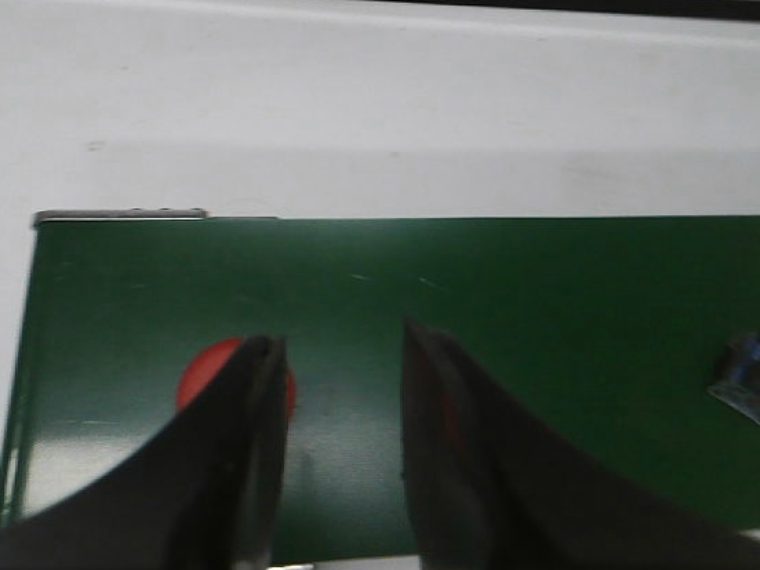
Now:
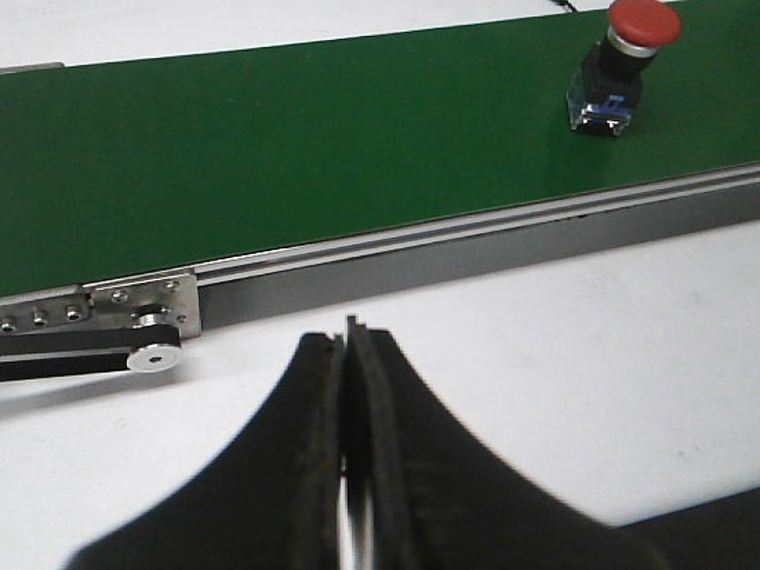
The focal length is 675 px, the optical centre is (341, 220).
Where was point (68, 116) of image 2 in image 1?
[211, 293]
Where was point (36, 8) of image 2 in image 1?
[184, 40]
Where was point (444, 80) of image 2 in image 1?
[680, 305]
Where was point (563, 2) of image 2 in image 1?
out of view
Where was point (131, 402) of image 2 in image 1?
out of view
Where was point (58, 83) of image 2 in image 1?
[205, 237]
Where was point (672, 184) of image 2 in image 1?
out of view
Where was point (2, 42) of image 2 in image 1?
[141, 85]
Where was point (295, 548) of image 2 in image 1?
on the gripper
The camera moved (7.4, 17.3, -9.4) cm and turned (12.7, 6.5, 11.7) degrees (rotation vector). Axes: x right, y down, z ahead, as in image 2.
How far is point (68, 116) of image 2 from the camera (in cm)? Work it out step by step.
Same point in image 1: (211, 293)
Lens distortion: small
Corrected for the turn = (211, 293) rotated by (-12.7, -6.5, -11.7) degrees = (155, 490)
Parallax in y = 490 − 116 = 374 px
Pixels from centre = 490 − 220 = 270 px
Depth = (focal length × move down − pixels from centre × move ahead) ÷ parallax = (675 × 17.3 − 270 × (-9.4)) ÷ 374 = (11677.5 − (-2538)) ÷ 374 = 14215.5 ÷ 374 = 38.0 cm
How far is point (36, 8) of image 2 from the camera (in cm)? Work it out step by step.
Same point in image 1: (184, 40)
Lens distortion: small
Corrected for the turn = (184, 40) rotated by (-12.7, -6.5, -11.7) degrees = (88, 233)
Parallax in y = 233 − 8 = 225 px
Pixels from centre = 233 − 220 = 13 px
Depth = (focal length × move down − pixels from centre × move ahead) ÷ parallax = (675 × 17.3 − 13 × (-9.4)) ÷ 225 = (11677.5 − (-122.2)) ÷ 225 = 11799.7 ÷ 225 = 52.4 cm
